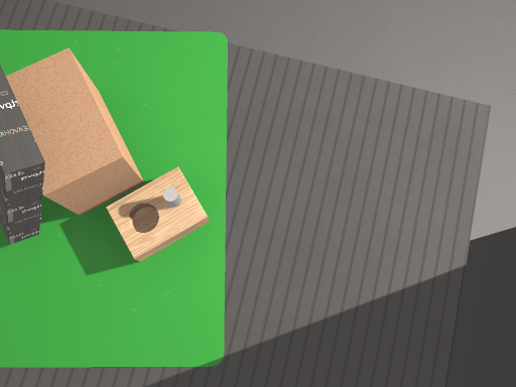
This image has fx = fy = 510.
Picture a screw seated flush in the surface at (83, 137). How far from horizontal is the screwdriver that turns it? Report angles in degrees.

90°

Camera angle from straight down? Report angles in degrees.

13°

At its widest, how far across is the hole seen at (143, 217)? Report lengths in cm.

2.5 centimeters

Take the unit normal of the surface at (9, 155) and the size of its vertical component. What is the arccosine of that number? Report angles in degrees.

24°

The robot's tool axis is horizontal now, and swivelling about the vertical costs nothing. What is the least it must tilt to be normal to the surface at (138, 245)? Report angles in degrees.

90°

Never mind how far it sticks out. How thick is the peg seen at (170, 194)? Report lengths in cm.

1.1 centimeters

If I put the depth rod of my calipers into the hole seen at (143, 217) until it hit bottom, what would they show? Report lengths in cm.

1.6 centimeters

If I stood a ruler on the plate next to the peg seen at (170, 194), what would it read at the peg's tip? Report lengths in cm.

2.3 centimeters

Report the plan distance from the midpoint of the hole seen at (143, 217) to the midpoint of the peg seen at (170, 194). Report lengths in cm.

2.9 centimeters

